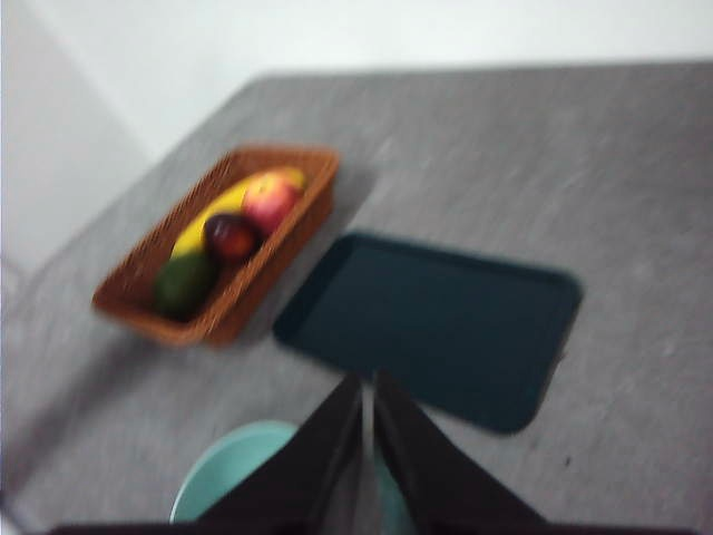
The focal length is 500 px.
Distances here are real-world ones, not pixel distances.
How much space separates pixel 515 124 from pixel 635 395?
376mm

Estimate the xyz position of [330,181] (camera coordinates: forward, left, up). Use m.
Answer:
(0.560, 0.039, 0.095)

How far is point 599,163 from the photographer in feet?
1.757

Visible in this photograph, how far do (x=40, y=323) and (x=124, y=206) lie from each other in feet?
0.744

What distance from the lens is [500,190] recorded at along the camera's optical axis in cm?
55.7

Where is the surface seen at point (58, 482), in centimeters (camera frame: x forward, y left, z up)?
(47.7, 29.1, -20.5)

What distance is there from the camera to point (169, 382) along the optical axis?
0.518m

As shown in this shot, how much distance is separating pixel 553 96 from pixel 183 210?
48.6 centimetres

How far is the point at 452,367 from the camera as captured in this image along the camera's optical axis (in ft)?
1.389

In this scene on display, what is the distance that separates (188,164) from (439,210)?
0.471 m

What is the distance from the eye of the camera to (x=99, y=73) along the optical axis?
1267 millimetres

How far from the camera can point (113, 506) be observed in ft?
1.449

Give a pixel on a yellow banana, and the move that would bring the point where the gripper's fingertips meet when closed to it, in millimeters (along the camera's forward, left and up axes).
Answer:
[231, 197], offset (493, 166, 113)

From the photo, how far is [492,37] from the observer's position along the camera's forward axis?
2.345 feet

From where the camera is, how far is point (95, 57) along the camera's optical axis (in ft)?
4.068

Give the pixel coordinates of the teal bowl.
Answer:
(230, 483)

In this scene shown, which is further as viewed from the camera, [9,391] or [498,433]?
[9,391]

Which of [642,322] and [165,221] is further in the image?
[165,221]

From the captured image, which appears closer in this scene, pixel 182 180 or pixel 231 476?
pixel 231 476
